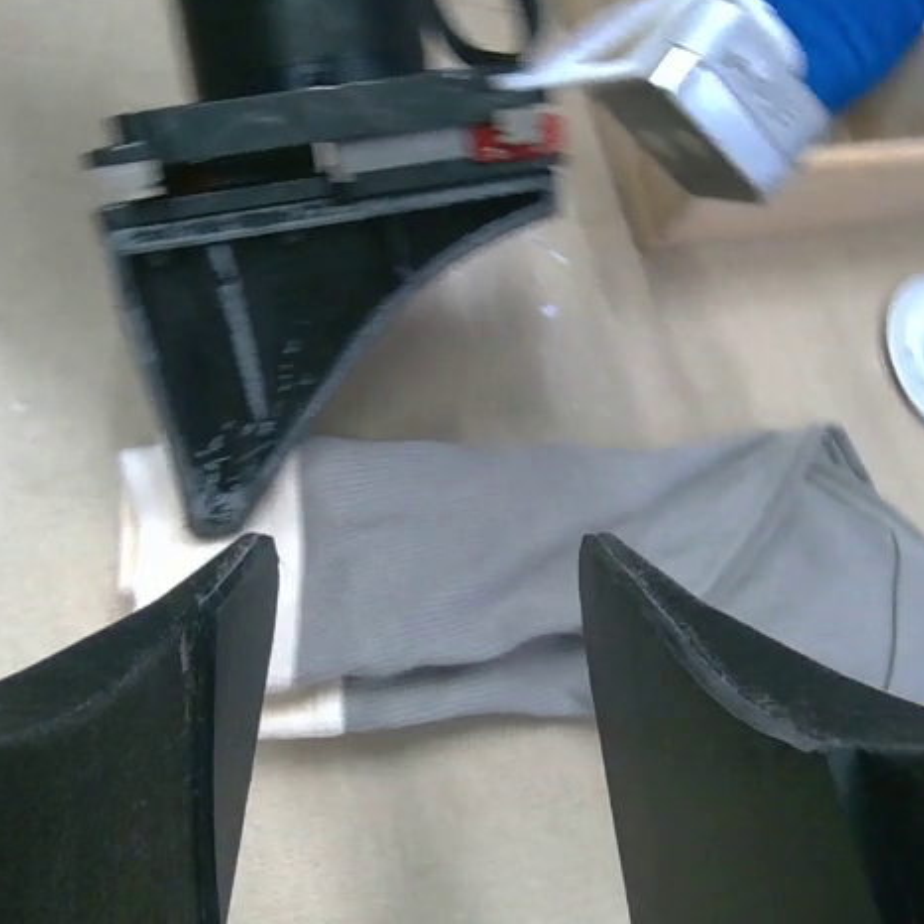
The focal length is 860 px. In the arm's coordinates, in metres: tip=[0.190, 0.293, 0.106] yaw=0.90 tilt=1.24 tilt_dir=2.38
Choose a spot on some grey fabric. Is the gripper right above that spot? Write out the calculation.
Grey fabric: pixel (447, 526)
Going straight down, the gripper lands at: (347, 620)
Offset right in the picture ≈ 0.028 m
Offset up in the picture ≈ 0.027 m
Picture right, in the arm's axes = (cos(yaw), sin(yaw)) = (cos(0.90), sin(0.90)) = (0.622, 0.783)
Picture up, in the arm's axes = (-sin(yaw), cos(yaw)) = (-0.783, 0.622)
Move = offset right · picture right + offset up · picture up = 0.028 · (0.622, 0.783) + 0.027 · (-0.783, 0.622) = (-0.004, 0.039) m
New position = tip + move = (0.190, 0.293) + (-0.004, 0.039) = (0.186, 0.332) m
Distance to move = √((-0.004)² + 0.039²) = 0.039 m
Lined up (within 0.02 m)? 0.039 ≥ 0.02, so no
